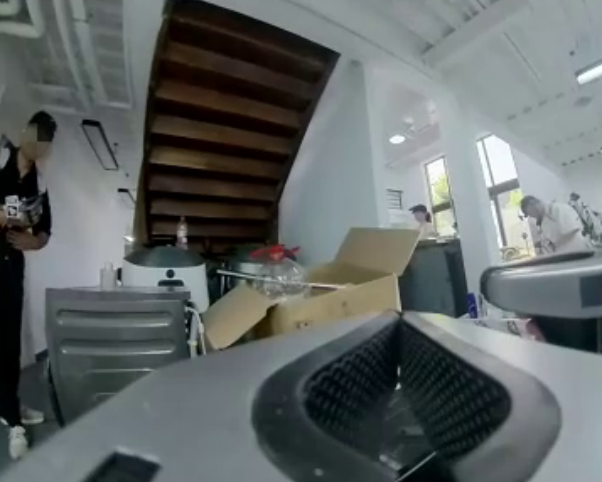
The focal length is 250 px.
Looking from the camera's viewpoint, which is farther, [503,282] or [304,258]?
[304,258]

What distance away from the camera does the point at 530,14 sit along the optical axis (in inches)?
31.23

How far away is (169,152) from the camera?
2.089 meters

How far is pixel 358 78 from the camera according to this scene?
5.304 ft

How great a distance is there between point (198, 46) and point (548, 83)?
3430 mm

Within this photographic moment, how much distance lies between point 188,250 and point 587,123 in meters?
5.378

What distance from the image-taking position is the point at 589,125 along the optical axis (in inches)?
79.44

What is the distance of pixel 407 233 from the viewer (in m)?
1.231

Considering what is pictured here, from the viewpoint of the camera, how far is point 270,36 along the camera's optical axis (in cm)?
151.3

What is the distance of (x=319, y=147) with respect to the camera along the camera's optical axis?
6.942 ft

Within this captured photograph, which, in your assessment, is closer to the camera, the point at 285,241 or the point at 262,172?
the point at 262,172

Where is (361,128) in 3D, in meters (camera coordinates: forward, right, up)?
(1.580, 0.377, 0.755)

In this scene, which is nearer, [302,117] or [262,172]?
[302,117]

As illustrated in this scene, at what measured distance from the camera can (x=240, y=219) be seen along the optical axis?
2913 mm

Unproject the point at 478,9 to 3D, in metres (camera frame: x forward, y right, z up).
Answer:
(1.039, 1.135, 1.673)

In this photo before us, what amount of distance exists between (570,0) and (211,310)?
121.60 inches

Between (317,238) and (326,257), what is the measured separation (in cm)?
19.4

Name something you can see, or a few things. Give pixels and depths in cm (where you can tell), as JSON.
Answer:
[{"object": "dark staircase", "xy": [225, 132], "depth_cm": 205.8}, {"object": "open cardboard box", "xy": [319, 302], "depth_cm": 99.0}, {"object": "grey metal cabinet", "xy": [113, 341]}]
